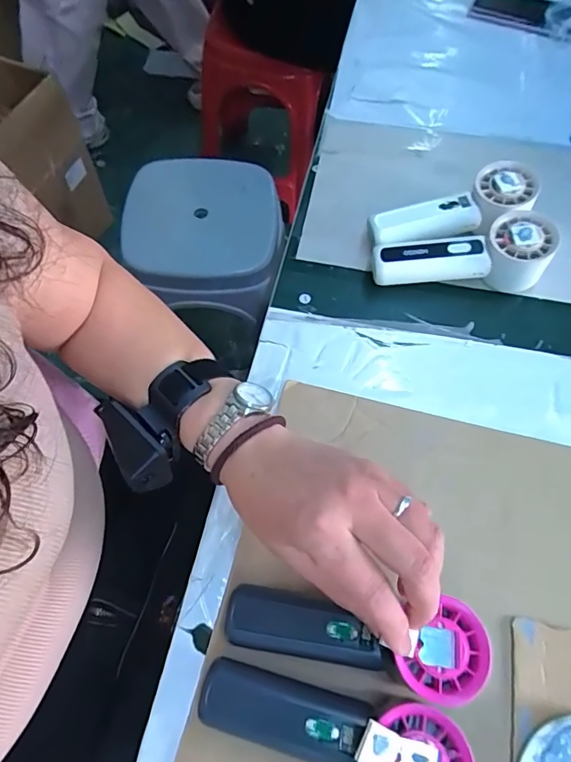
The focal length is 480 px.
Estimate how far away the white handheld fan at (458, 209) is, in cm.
46.2
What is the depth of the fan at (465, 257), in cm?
44.3
